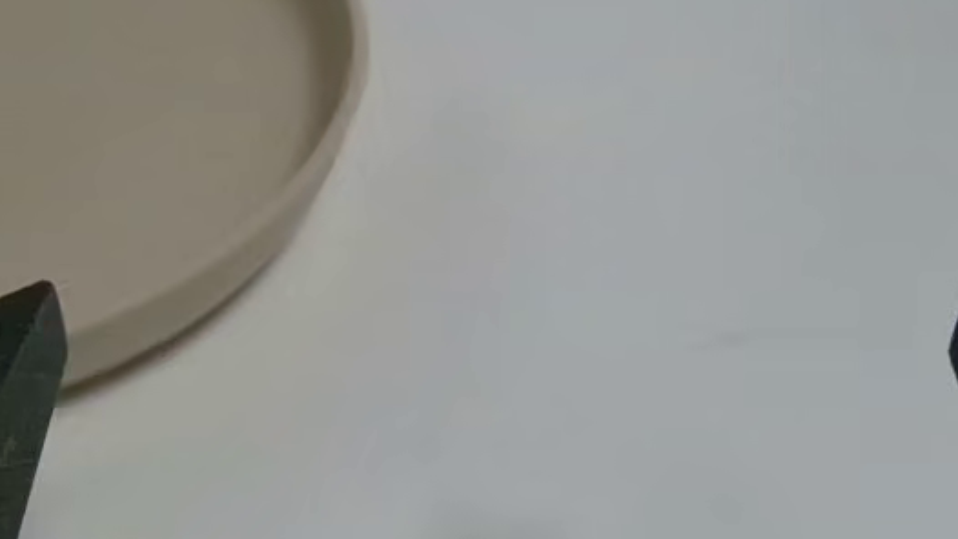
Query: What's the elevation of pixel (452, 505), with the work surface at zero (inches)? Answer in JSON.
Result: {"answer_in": 0.0}
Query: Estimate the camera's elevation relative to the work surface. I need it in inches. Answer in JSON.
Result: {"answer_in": 7.6}
